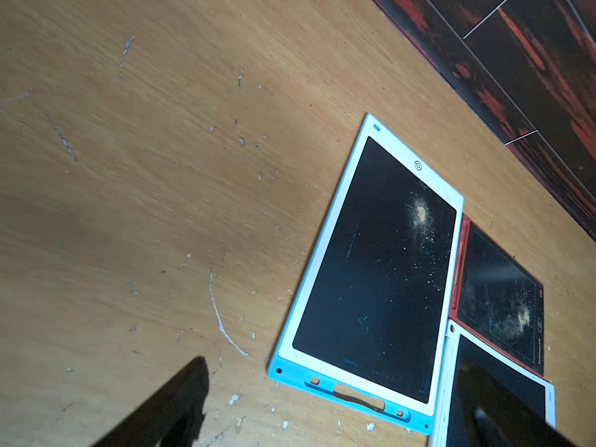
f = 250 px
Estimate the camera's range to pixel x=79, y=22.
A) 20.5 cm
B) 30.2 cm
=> A)
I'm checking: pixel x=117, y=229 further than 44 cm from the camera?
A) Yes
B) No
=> B)
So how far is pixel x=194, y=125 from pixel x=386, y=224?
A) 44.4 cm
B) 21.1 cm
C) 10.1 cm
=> B)
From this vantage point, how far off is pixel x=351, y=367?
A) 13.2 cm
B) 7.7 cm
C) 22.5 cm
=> C)
